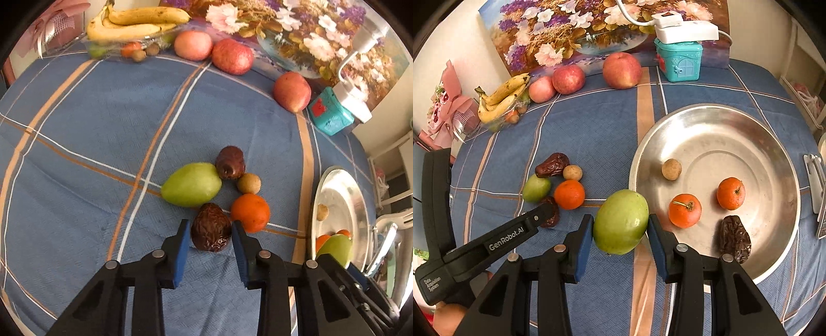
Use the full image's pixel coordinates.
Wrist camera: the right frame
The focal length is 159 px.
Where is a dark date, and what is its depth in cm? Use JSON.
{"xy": [734, 238], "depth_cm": 12.0}
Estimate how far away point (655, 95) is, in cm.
24.4
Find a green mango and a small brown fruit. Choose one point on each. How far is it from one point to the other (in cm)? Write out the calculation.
Green mango: at (620, 221), depth ≈ 10.0 cm
Small brown fruit: at (671, 169), depth ≈ 17.4 cm
Gap across the image ≈ 6.9 cm
Depth gap = 17.4 − 10.0 = 7.4 cm
Total distance = √(gap across the image² + depth gap²) = √(6.9² + 7.4²) = 10.1 cm
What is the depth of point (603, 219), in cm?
10.4
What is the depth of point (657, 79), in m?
0.27
